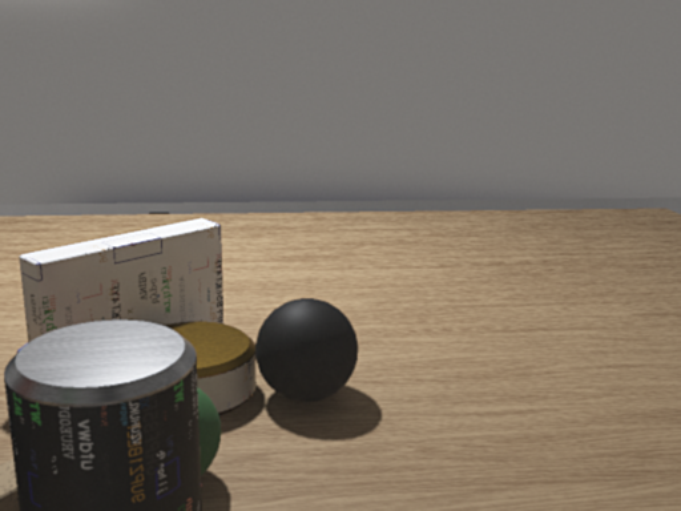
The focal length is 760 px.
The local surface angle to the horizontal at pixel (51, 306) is 90°.
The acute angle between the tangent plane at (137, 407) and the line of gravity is 0°.
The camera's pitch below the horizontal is 17°.
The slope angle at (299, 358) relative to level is 76°.
